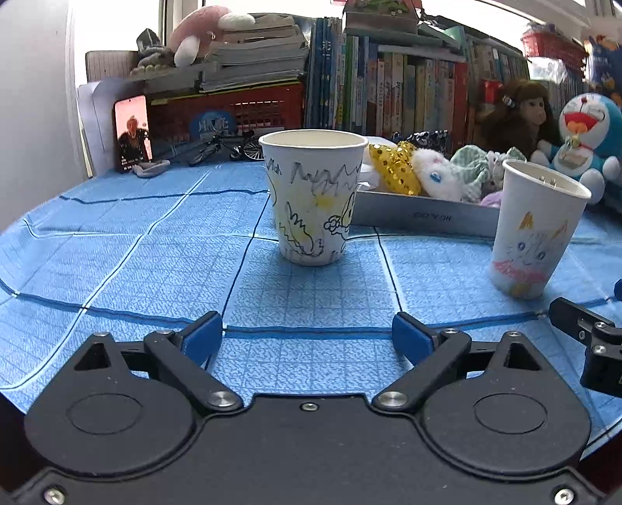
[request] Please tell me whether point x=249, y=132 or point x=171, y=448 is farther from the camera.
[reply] point x=249, y=132
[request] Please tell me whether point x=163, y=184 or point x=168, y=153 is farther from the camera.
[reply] point x=168, y=153
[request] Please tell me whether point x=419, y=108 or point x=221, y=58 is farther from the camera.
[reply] point x=419, y=108
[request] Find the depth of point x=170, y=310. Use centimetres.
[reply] 16.8
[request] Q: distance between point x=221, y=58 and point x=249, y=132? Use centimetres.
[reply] 17.1
